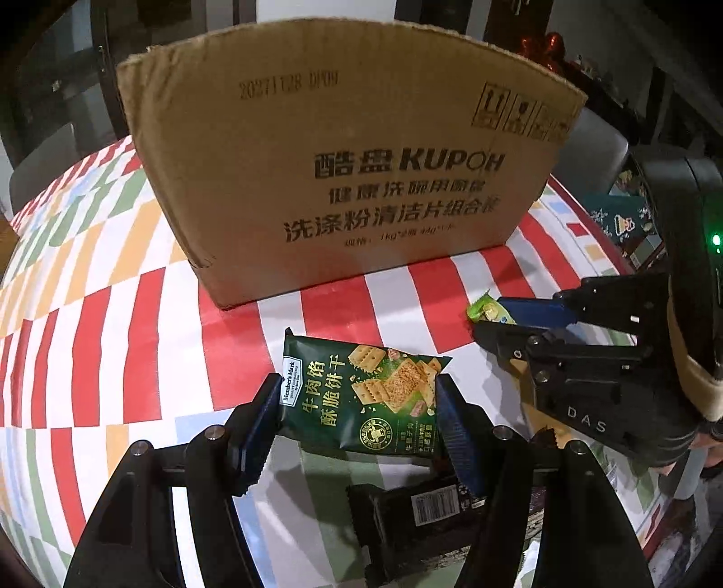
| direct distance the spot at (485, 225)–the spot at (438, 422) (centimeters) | 14.0 |
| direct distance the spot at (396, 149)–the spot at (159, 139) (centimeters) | 9.3 |
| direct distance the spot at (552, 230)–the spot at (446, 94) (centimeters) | 23.8 |
